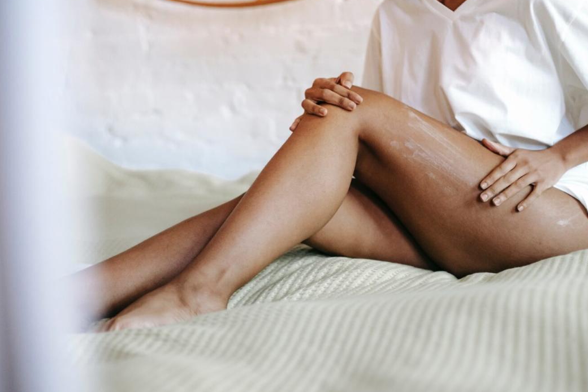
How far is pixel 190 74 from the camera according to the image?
1.92 meters

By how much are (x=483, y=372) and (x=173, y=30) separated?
1.67 m

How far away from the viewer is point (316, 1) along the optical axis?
1758mm

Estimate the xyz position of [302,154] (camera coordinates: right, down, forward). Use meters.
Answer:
(0.01, -0.05, 0.76)

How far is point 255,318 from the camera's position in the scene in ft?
1.78

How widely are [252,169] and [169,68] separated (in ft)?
1.31

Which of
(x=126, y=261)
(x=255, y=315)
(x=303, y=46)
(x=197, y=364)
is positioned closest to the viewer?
(x=197, y=364)

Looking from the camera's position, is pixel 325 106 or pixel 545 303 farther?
pixel 325 106

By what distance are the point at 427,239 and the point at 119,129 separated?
137 cm

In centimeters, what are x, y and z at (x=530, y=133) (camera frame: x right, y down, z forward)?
(32, -8, 88)

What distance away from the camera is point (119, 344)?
51 centimetres

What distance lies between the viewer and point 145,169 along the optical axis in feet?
5.54

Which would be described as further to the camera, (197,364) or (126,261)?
(126,261)

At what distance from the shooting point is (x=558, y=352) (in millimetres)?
438

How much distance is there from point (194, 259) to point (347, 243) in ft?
0.74

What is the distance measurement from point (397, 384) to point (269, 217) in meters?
0.34

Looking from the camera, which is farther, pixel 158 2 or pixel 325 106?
pixel 158 2

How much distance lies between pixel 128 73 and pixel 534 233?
149 cm

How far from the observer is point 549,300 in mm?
503

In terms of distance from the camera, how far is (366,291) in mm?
715

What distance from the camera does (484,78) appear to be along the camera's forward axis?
35.2 inches

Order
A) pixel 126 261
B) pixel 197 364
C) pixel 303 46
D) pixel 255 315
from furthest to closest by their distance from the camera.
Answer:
1. pixel 303 46
2. pixel 126 261
3. pixel 255 315
4. pixel 197 364

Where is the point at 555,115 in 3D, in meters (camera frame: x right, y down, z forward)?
(0.36, -0.11, 0.89)
